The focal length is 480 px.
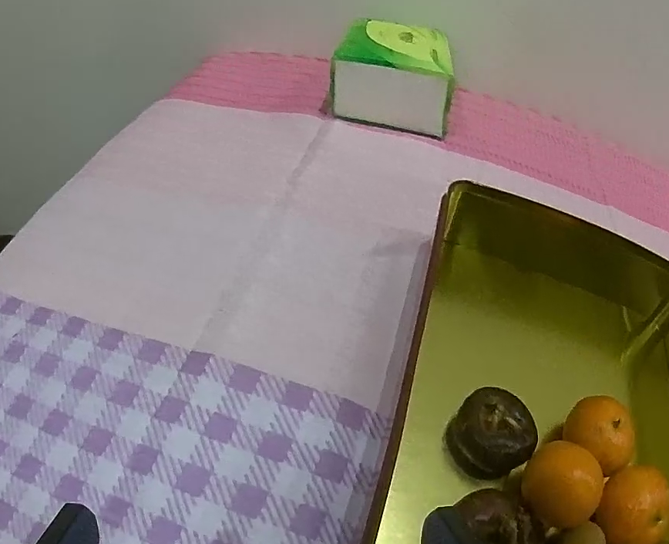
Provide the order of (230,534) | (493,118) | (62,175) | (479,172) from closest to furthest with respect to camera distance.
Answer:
(230,534) < (479,172) < (493,118) < (62,175)

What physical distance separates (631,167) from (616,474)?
36.8cm

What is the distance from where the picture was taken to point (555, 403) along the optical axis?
8.63 inches

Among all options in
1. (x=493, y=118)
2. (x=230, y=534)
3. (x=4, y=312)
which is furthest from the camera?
(x=493, y=118)

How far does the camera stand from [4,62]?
55.4 centimetres

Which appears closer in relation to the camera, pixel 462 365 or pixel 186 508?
pixel 186 508

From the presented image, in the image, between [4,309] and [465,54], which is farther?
[465,54]

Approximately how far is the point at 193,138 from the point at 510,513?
0.33 metres

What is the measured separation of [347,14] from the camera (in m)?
0.45

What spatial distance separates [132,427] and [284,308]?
0.316 ft

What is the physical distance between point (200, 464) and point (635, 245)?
267 mm

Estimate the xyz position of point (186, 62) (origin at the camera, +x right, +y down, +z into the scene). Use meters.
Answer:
(-0.167, -0.266, 0.525)

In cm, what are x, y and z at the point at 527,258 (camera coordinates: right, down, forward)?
(11.9, -1.3, 27.8)

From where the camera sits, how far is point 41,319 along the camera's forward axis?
22.6cm

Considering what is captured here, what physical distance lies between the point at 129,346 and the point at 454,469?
0.17 meters

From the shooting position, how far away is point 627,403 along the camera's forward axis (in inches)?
8.83

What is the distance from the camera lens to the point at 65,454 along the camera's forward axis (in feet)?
0.58

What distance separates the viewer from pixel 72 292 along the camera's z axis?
0.24 meters

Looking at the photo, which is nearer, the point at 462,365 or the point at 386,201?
the point at 462,365

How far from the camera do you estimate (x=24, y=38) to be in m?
0.52

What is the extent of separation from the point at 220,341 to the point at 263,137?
0.20 m

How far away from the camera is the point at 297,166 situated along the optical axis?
0.34 meters

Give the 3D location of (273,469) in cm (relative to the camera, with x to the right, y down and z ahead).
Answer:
(-2.4, 8.1, 18.2)
